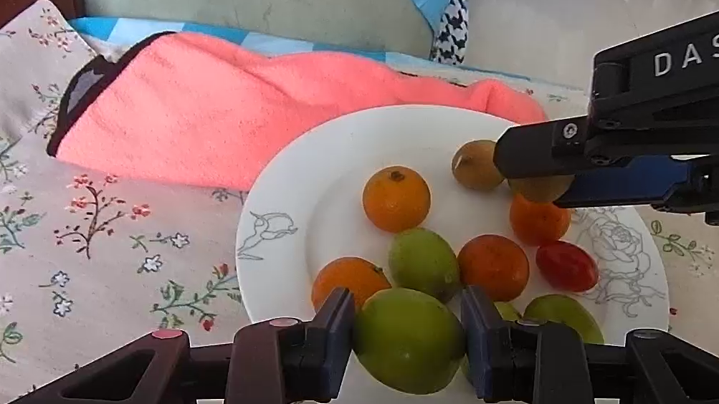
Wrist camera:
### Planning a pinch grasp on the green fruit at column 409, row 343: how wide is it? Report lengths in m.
0.030 m

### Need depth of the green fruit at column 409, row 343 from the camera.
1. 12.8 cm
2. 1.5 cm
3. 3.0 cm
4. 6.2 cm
1.

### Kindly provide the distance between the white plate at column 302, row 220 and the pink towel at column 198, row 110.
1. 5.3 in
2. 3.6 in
2.

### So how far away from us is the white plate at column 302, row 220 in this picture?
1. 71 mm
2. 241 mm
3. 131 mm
2.

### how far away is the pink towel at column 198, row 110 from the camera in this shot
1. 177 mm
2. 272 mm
2.

